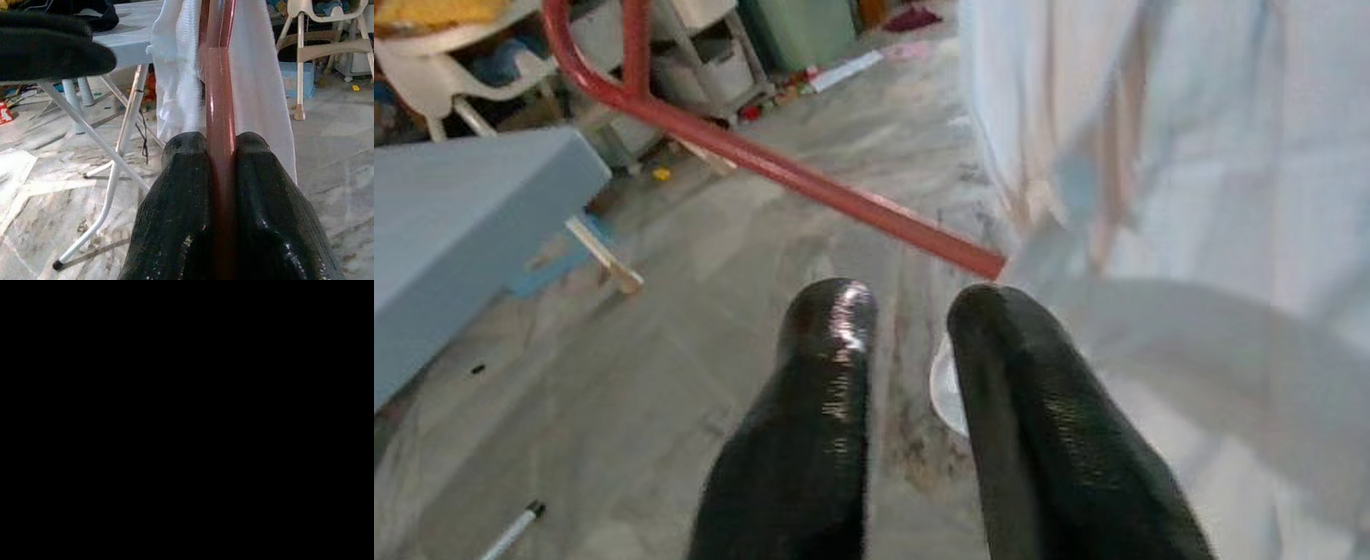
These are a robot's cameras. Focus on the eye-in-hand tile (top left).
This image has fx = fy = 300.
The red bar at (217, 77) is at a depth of 0.101 metres.
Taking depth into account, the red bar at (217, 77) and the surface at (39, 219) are 1.298 metres apart.
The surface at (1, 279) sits 0.999 metres from the camera.
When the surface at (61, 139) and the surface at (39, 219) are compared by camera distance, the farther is the surface at (61, 139).
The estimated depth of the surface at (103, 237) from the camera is 1.076 metres.
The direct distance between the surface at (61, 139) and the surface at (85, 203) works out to 0.634 metres.
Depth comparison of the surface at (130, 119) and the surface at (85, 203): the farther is the surface at (85, 203).
